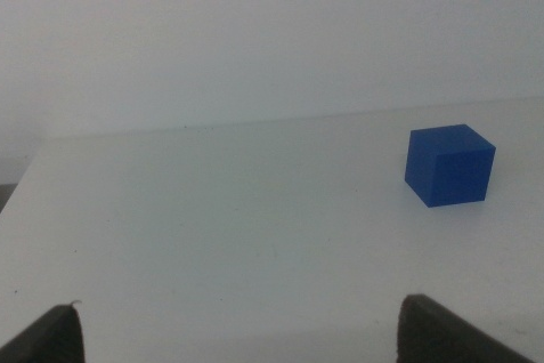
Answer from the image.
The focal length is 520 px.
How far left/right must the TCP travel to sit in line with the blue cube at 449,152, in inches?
6.8 inches right
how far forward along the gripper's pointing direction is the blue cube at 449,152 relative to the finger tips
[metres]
0.294 metres
